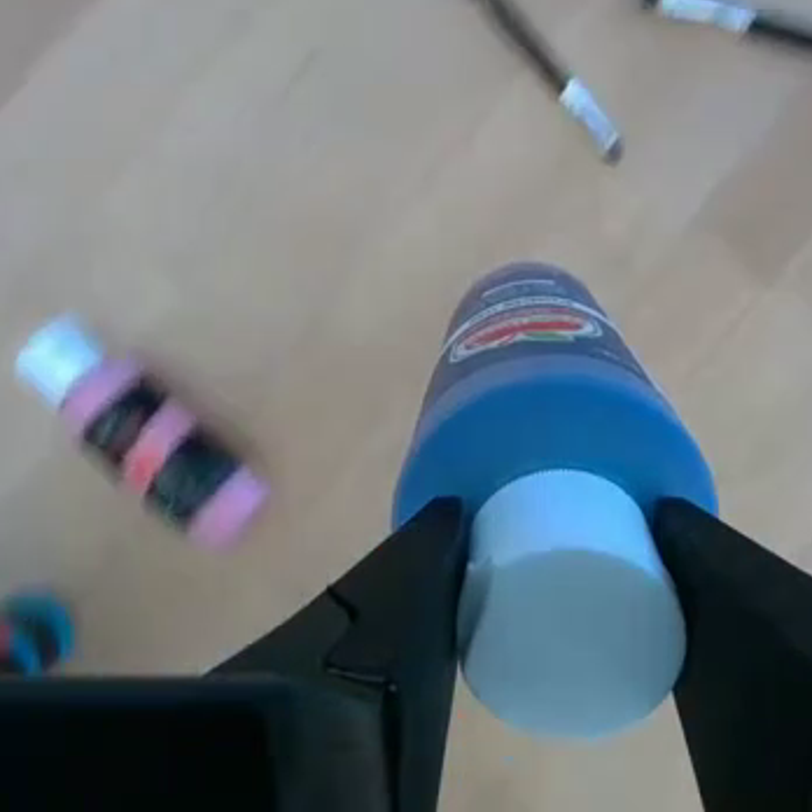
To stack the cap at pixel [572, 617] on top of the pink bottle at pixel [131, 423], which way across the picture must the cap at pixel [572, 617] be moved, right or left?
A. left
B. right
A
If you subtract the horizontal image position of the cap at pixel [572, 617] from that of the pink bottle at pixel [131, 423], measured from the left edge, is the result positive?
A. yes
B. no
B
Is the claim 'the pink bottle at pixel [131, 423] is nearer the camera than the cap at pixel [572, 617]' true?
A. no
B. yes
A
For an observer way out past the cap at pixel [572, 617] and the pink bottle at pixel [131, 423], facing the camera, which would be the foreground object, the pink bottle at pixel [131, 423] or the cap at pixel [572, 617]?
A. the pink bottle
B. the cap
A
